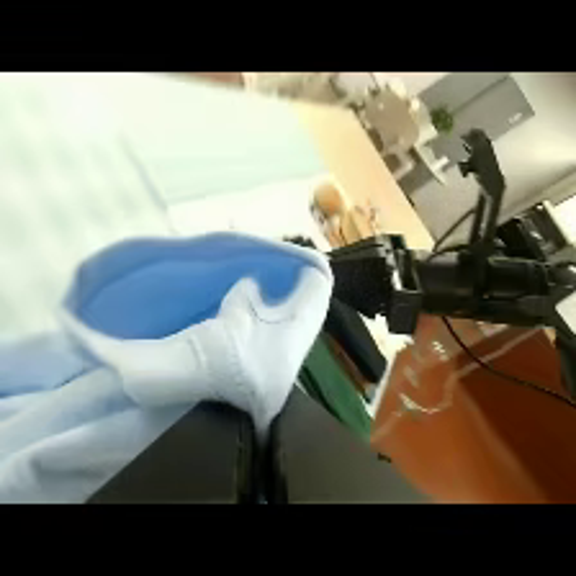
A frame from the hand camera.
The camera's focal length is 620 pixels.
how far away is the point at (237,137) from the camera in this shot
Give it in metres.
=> 1.36
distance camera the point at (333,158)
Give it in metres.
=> 2.01
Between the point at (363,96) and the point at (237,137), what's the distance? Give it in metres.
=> 2.67
